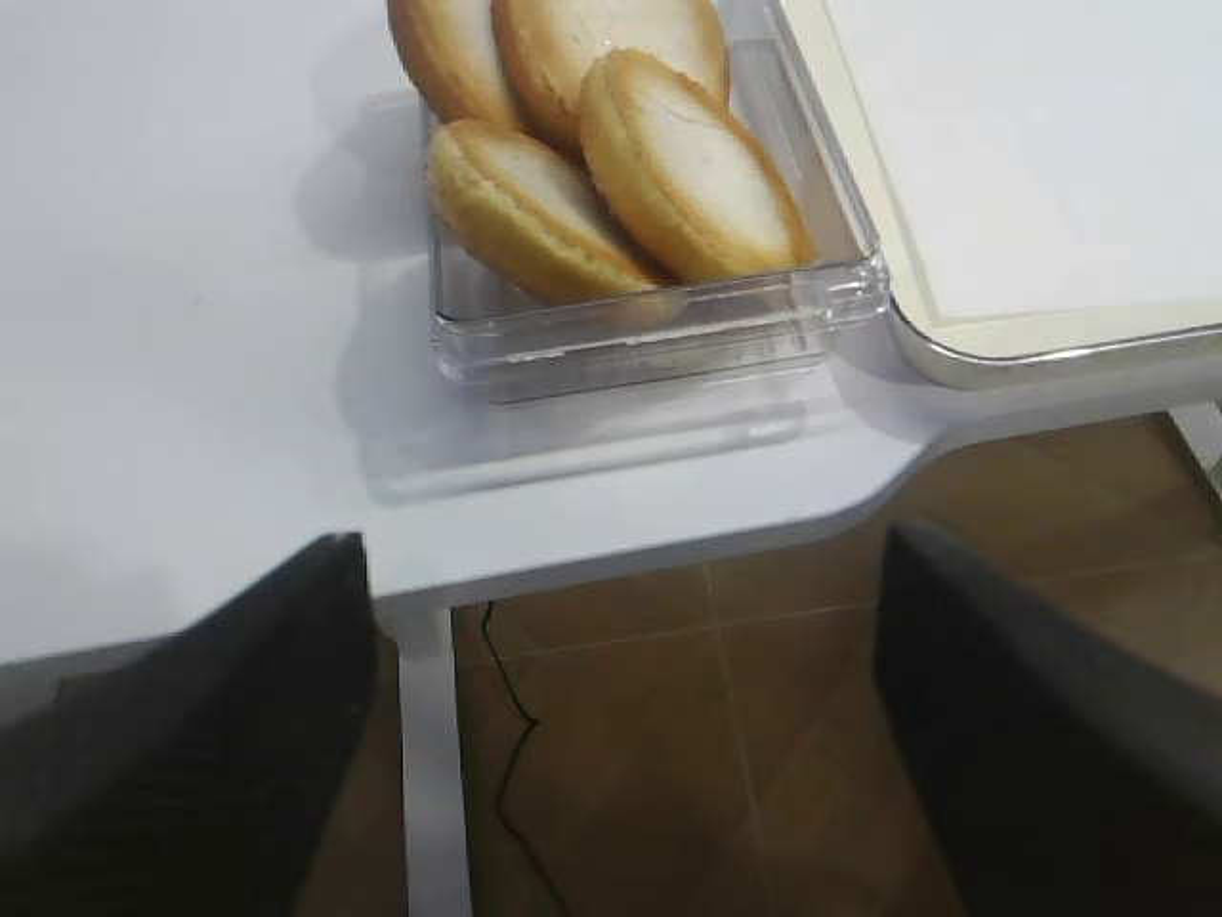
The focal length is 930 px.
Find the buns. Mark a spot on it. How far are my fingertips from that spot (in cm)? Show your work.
Where the fingertips would meet: at (621, 631), depth ≈ 12.1 cm
Buns: at (621, 163), depth ≈ 27.9 cm
Ahead = object depth - fingertip depth = 27.9 - 12.1 = 15.8 cm
Right of the fingertips ≈ 0.1 cm
Down from the fingertips ≈ -10.3 cm
Distance = sqrt(ahead^2 + right^2 + down^2) = sqrt(15.8^2 + 0.1^2 + (-10.3)^2) = 18.9 cm
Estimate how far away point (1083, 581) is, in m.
1.200
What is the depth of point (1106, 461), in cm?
129.1
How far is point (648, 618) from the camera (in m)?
1.197
